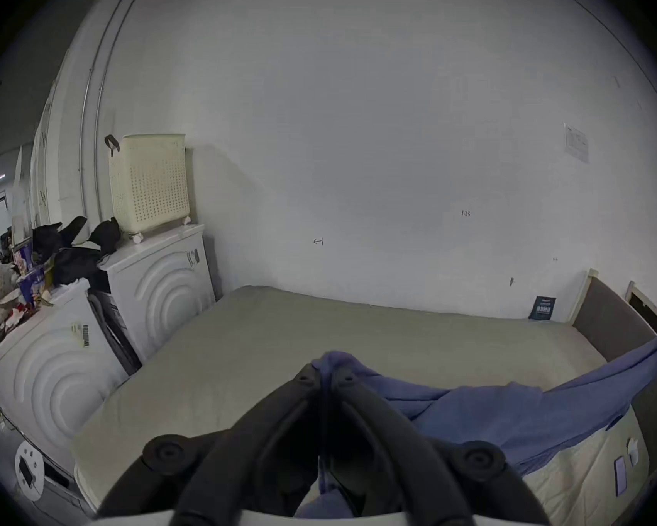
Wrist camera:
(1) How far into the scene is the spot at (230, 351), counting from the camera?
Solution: about 25.9 inches
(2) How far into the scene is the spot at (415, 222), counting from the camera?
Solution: about 34.1 inches
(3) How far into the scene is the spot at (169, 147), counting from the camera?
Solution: about 31.1 inches
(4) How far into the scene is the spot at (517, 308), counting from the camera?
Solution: about 33.5 inches
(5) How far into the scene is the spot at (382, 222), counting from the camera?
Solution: about 35.5 inches
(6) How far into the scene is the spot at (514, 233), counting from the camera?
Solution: about 29.7 inches
